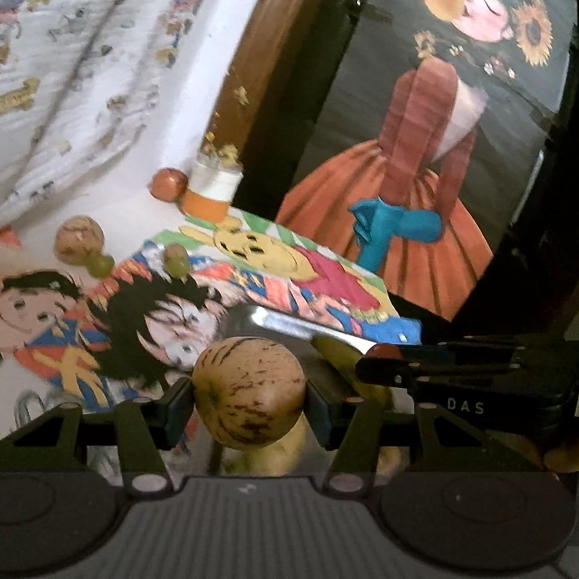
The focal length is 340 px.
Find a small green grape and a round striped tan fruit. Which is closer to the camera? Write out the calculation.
Small green grape: pixel (99, 265), depth ≈ 31.8 cm
Round striped tan fruit: pixel (248, 383), depth ≈ 12.9 cm
Compare the depths: 12.9 < 31.8
Answer: round striped tan fruit
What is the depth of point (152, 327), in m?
0.292
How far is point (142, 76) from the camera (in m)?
0.359
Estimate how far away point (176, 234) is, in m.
0.484
